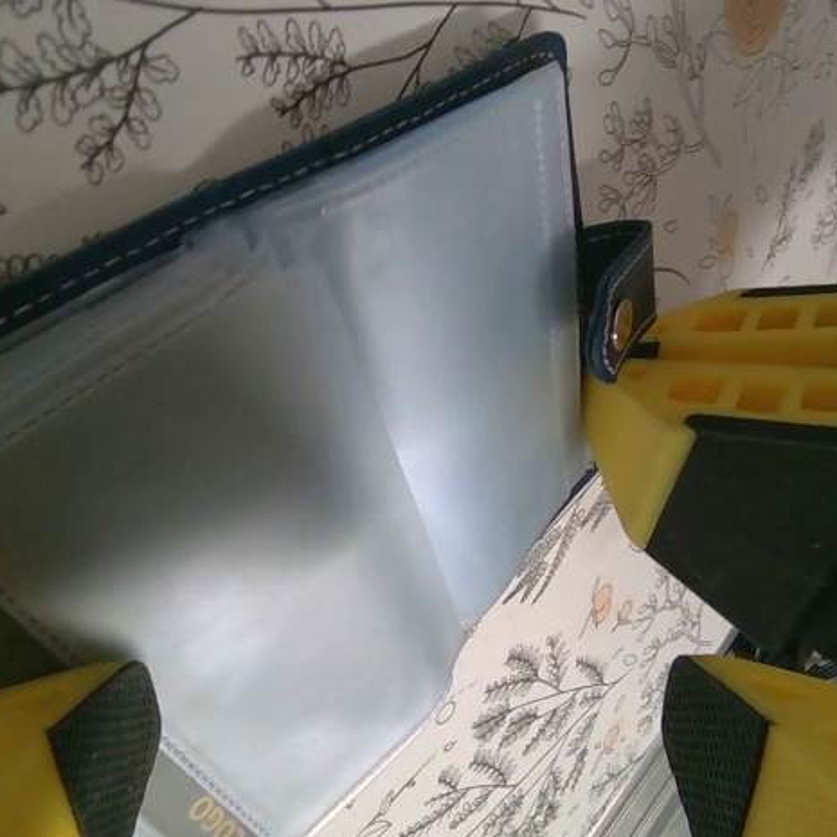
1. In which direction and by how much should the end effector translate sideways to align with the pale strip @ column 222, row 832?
Left: 3.0 cm.
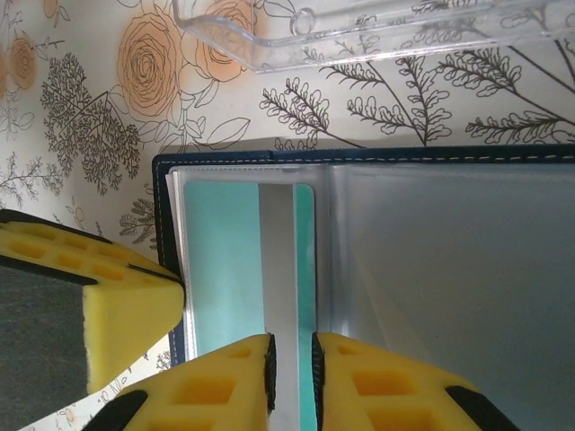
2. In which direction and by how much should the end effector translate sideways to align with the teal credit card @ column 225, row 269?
Left: 2.3 cm.
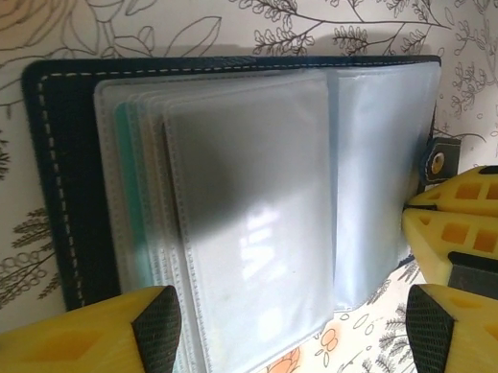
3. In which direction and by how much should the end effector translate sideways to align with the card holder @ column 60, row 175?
Left: 5.5 cm.
